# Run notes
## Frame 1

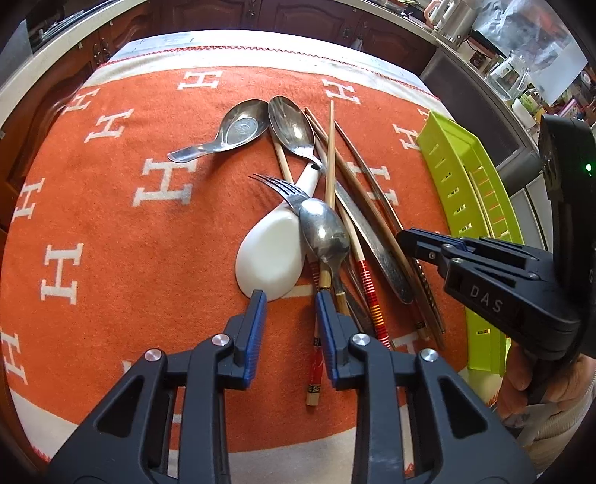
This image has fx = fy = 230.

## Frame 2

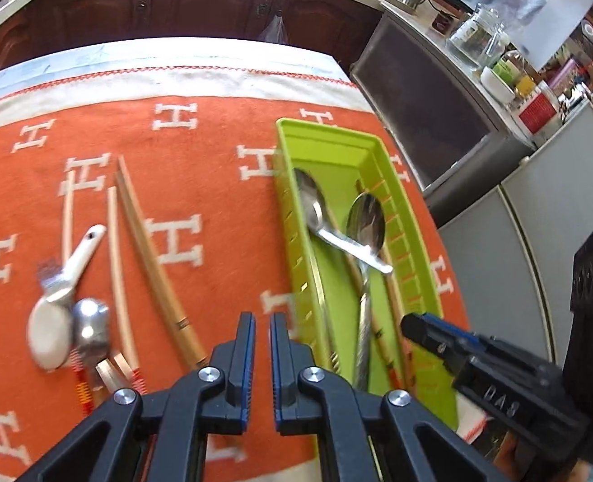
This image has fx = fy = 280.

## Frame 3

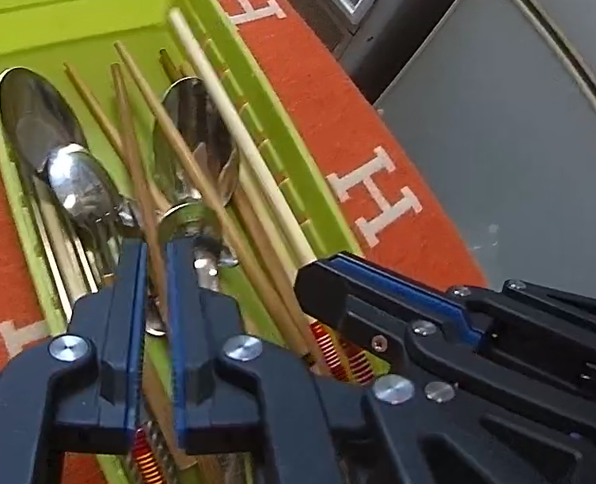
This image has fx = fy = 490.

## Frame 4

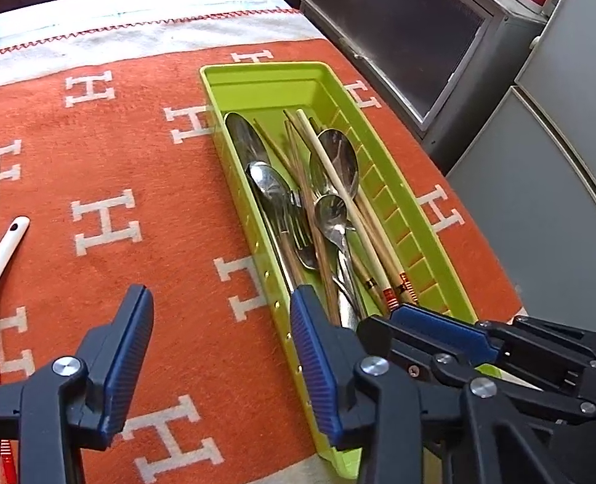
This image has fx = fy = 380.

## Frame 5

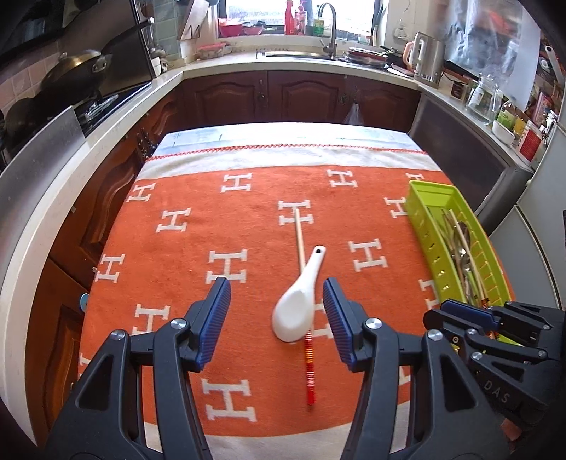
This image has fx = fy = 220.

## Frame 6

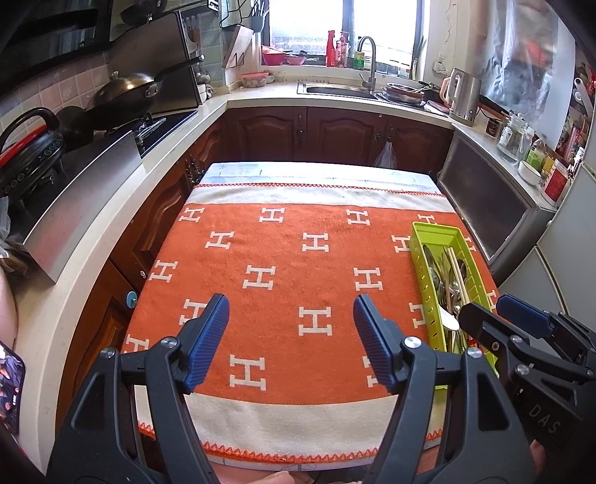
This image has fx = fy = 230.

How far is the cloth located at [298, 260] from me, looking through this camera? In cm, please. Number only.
37.8
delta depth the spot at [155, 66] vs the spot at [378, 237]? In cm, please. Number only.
17.2
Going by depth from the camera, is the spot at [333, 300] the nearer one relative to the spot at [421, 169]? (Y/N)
Y
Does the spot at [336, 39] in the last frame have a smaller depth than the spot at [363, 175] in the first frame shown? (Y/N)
N
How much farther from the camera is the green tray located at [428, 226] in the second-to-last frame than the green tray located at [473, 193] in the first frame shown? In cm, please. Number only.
8.1
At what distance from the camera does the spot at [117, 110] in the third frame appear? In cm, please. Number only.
21.7
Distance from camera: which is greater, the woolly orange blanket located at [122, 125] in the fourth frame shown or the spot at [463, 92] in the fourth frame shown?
spot at [463, 92] in the fourth frame shown
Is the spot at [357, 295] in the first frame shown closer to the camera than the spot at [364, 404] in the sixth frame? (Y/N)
Y
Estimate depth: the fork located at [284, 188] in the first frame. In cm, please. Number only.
14.8
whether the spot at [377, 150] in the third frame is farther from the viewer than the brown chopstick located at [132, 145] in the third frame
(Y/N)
Y
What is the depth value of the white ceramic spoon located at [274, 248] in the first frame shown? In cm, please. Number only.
13.2
